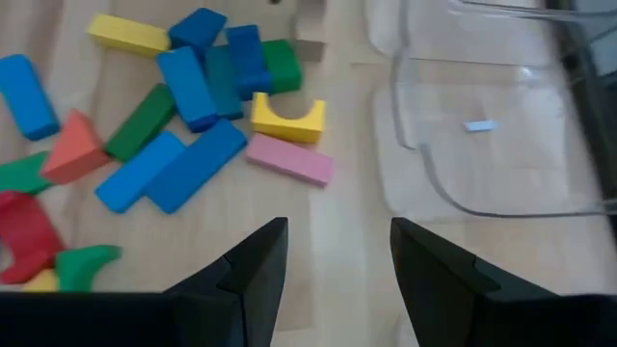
(1) Were the wrist camera rolled upside down about its lens axis, would the long blue block near (120, 191) show up to the right or left of the yellow block near (299, 130)?
Solution: right
(2) If objects are stored in an array ordered by image column, with index 0 at the left, which gets the last index: the yellow block near (299, 130) or the green block near (150, 116)?
Solution: the yellow block
(3) Hit the green block near (150, 116) sideways toward the farthest side edge of the frame. Which way is that, right or left?
Solution: right
(4) Suppose the image is cut down the middle and the two halves trade places. Would the long blue block near (120, 191) then sit in the left-hand half?
Solution: no
